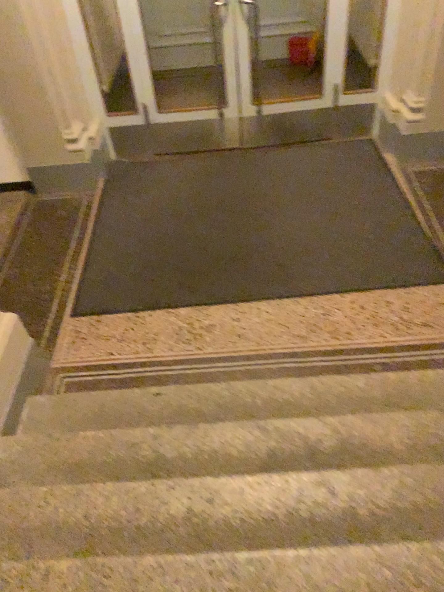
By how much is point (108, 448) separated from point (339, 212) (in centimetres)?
251

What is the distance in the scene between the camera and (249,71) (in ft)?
14.0

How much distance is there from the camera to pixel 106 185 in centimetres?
448

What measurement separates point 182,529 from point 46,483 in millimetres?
652

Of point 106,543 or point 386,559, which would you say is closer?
point 386,559

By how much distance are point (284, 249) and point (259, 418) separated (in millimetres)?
1508

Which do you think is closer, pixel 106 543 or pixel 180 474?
pixel 106 543

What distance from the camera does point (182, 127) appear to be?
4598mm

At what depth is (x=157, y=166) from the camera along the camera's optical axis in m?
4.61

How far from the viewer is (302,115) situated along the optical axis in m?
4.46

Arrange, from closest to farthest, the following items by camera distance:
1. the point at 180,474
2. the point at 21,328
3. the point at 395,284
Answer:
the point at 180,474 < the point at 21,328 < the point at 395,284

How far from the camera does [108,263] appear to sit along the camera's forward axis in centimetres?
363

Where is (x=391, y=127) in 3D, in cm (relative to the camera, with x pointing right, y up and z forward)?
(148, 141, 428)

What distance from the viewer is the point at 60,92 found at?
3811mm

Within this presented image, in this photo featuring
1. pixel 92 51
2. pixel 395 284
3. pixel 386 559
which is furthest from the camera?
pixel 92 51

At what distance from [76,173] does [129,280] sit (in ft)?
4.53

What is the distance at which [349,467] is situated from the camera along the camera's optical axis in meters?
1.99

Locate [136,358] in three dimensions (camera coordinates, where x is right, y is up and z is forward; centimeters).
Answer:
(-51, -41, 296)

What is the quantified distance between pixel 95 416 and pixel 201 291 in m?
1.16

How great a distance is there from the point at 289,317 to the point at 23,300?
182 cm

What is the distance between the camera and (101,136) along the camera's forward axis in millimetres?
4293

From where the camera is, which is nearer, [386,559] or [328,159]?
[386,559]

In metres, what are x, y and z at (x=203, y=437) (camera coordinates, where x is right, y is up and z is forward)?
(-0.08, -0.68, 2.26)
